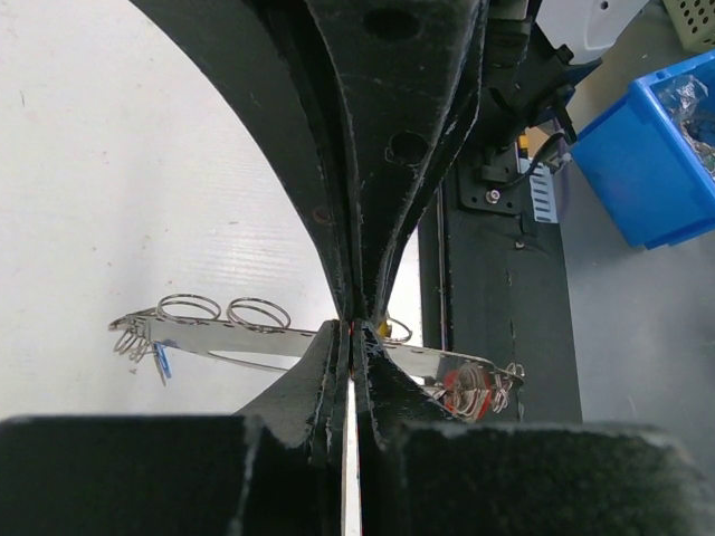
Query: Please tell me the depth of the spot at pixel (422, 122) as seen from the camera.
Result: 9.1 cm
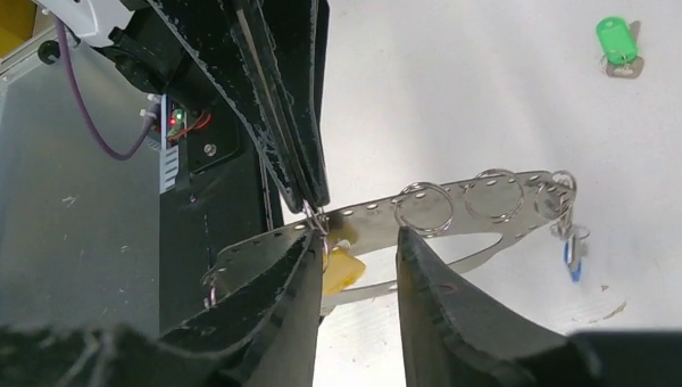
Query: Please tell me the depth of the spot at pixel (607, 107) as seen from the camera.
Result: 36.6 cm
